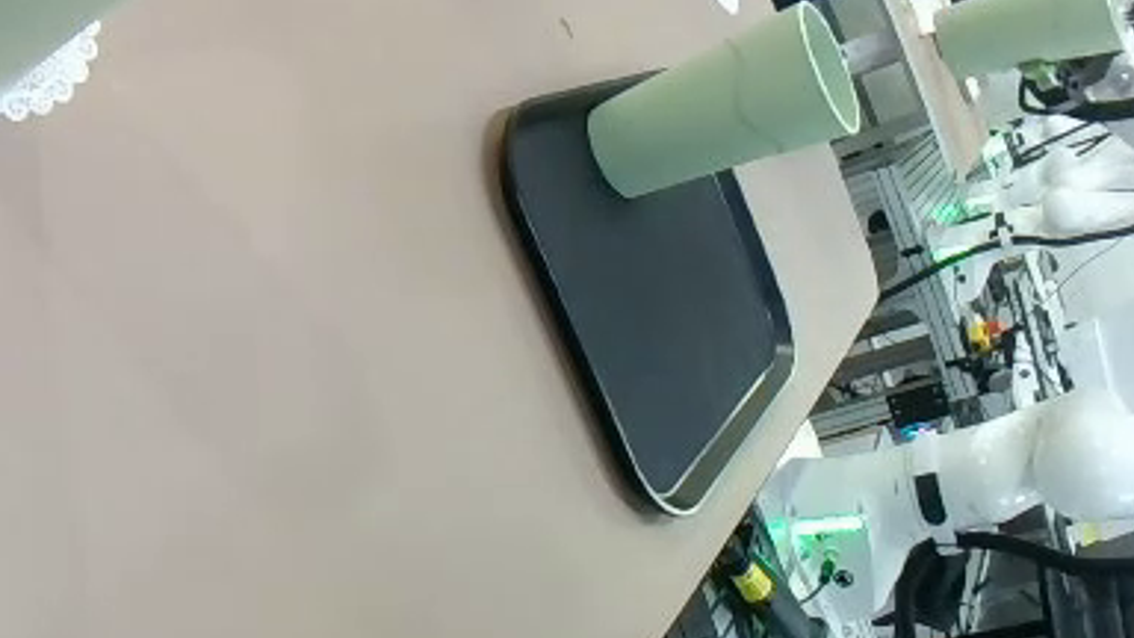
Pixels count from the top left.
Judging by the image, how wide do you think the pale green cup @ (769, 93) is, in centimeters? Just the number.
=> 6.7
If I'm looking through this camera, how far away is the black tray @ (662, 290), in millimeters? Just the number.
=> 708
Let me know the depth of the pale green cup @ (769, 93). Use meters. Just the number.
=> 0.583
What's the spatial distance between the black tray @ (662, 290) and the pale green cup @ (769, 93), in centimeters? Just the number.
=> 16.7
